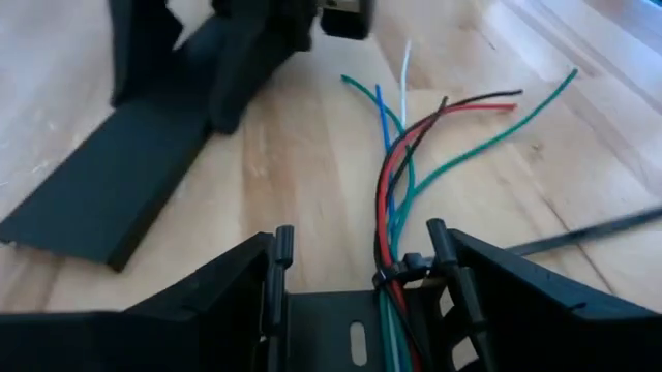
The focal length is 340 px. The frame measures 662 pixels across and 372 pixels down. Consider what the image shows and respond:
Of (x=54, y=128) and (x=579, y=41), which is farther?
(x=579, y=41)

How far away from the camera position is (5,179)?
158mm

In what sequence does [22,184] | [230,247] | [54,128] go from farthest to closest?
[54,128] → [22,184] → [230,247]

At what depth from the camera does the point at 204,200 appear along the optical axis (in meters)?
0.15

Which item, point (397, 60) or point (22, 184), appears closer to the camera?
point (22, 184)

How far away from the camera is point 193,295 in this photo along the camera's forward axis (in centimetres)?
6.4

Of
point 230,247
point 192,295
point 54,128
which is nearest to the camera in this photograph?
point 192,295

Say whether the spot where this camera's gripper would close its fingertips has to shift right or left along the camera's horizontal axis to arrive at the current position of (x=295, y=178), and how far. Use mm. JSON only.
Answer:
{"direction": "left", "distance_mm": 28}

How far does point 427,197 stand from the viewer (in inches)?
5.86

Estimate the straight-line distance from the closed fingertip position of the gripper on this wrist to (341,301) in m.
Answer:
0.02

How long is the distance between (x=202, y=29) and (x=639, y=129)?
259 millimetres

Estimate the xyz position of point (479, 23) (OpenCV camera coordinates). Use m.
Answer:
(0.110, -0.125, 0.250)

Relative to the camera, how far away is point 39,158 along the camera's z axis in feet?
0.55

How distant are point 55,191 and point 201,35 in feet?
0.41

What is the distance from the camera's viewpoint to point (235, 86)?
16.2cm

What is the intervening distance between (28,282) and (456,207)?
0.17m

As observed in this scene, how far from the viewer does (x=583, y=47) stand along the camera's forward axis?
22.7cm

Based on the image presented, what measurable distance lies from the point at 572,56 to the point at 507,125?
0.311ft

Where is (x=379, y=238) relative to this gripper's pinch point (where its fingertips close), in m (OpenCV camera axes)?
(0.008, 0.000, 0.021)

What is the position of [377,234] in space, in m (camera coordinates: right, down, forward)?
(0.017, 0.018, 0.134)

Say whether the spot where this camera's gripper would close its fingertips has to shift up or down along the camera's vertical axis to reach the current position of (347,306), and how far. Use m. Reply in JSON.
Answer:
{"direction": "down", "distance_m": 0.021}

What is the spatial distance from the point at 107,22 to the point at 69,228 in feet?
0.68

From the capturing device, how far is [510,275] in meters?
0.07

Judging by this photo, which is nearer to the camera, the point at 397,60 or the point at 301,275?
the point at 301,275

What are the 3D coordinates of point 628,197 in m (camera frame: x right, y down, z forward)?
(0.131, 0.004, 0.147)

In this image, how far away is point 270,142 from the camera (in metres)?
0.17

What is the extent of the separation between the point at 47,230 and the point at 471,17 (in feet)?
0.96
